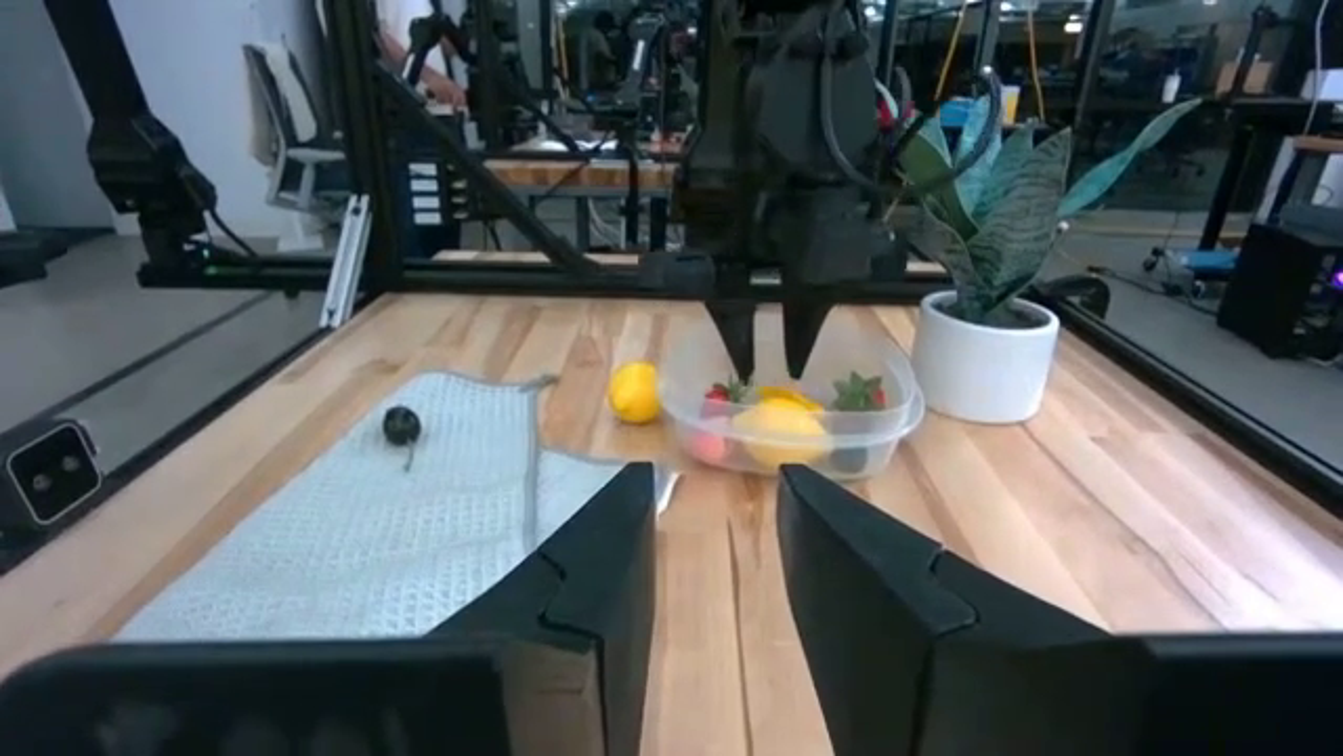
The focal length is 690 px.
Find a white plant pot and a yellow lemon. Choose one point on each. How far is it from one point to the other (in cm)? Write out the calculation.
White plant pot: pixel (981, 366), depth ≈ 48.2 cm
Yellow lemon: pixel (632, 389), depth ≈ 46.8 cm
Difference across the image ≈ 24.6 cm
Depth difference = 48.2 - 46.8 = 1.4 cm
Total distance = sqrt(difference across the image^2 + depth difference^2) = sqrt(24.6^2 + 1.4^2) = 24.6 cm
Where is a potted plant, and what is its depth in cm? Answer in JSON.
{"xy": [995, 213], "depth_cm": 43.8}
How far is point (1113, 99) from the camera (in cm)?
404.5
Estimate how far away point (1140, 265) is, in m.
4.072
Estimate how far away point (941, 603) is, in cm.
6.4
